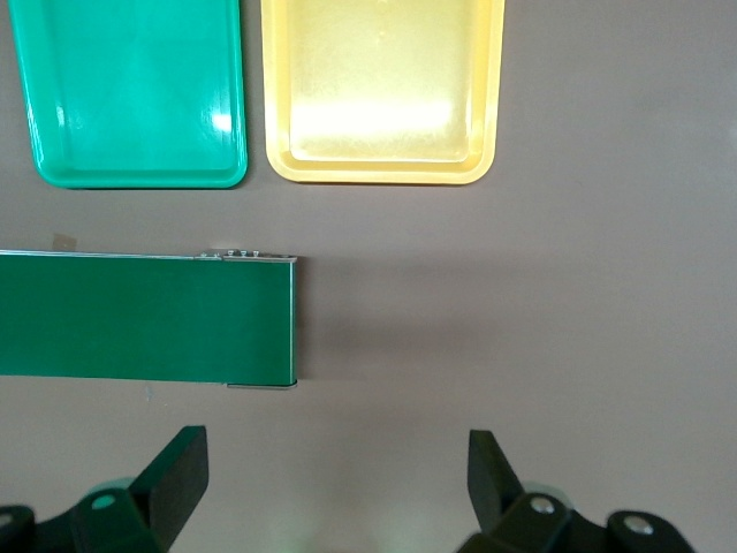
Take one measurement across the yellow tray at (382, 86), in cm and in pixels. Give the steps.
Real size: about 26.7 cm
Opposite edges: (265, 92), (499, 92)
Apparent size = 499 - 265 = 234 px
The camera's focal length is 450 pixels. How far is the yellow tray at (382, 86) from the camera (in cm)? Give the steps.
Distance from the camera = focal length * real size / apparent size = 450 * 26.7 / 234 = 51.3 cm
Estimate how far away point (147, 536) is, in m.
0.089
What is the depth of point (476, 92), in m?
0.520
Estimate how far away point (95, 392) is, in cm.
60.9
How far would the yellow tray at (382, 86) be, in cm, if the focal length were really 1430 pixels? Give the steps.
Distance from the camera = focal length * real size / apparent size = 1430 * 26.7 / 234 = 163.2 cm
